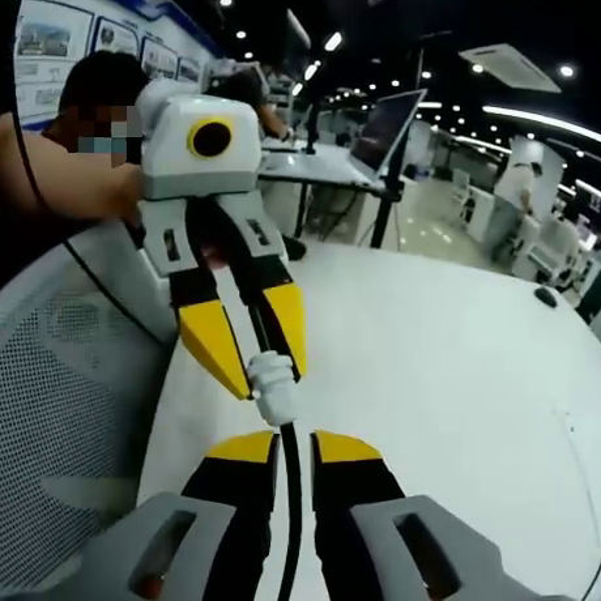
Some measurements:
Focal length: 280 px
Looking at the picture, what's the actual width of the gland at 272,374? about 1.9 centimetres
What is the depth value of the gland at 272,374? about 11.8 centimetres
